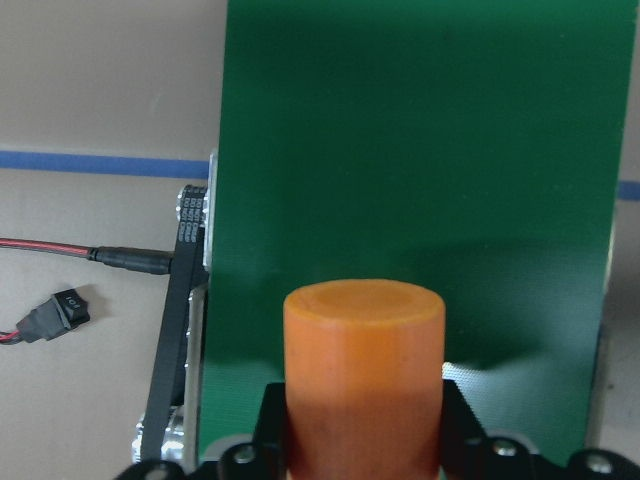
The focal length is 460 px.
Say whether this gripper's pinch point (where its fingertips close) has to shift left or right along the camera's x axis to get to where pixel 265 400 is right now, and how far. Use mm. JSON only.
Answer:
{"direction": "left", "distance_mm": 30}

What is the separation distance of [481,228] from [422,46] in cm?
7.0

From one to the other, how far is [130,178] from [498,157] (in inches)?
7.61

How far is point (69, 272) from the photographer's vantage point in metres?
0.27

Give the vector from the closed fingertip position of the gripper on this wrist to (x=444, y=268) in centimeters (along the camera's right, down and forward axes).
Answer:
(3.3, -4.8, 1.3)

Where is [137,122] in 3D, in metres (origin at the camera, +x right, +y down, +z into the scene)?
(-0.102, -0.066, 0.256)

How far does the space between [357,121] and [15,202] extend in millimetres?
212

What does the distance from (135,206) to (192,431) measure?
0.13 metres

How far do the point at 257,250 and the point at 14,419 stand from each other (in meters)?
0.21

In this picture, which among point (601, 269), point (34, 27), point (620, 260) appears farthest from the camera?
point (34, 27)

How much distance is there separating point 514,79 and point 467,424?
11.9 cm

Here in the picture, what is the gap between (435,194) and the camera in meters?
0.17

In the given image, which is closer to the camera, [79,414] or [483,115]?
[483,115]

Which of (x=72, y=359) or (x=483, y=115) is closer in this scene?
(x=483, y=115)

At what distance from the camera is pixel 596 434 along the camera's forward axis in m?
0.17

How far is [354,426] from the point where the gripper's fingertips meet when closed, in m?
0.04

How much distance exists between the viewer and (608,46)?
162 millimetres

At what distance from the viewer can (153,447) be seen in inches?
7.57

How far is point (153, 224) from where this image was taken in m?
0.26

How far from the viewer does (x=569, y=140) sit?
166 millimetres

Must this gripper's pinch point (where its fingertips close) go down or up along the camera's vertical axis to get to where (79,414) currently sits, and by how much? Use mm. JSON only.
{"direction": "down", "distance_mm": 43}

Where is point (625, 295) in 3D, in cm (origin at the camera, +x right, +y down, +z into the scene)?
(15.6, 2.8, 23.8)

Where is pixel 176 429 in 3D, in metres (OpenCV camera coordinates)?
(-0.061, 0.079, 0.194)

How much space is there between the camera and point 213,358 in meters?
0.18

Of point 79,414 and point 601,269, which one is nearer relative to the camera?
point 601,269

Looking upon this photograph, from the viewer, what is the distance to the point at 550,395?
0.17 metres

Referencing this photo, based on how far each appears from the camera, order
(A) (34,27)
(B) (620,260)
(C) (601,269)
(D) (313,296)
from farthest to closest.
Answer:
(A) (34,27) > (B) (620,260) > (C) (601,269) > (D) (313,296)
